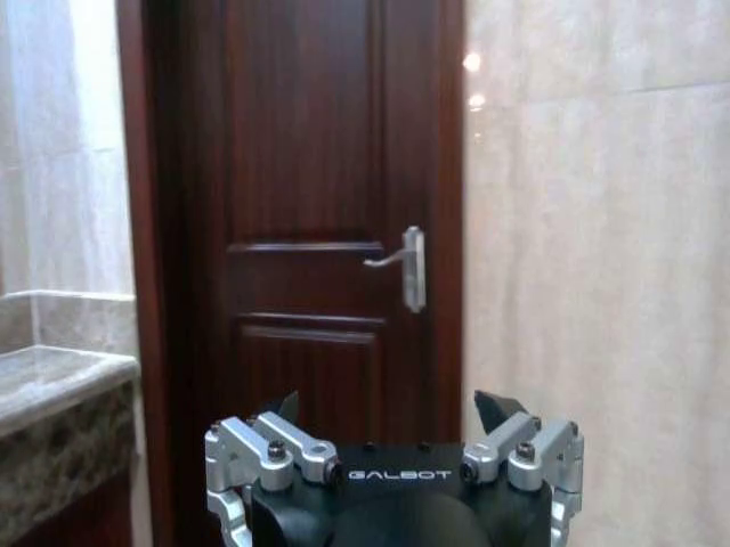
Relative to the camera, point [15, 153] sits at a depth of 1.040 m.
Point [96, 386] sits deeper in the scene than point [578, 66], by 0.199 m.
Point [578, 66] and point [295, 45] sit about 0.631 m from each other.
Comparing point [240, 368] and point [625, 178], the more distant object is point [240, 368].
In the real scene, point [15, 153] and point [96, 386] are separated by 0.606 m, point to point.
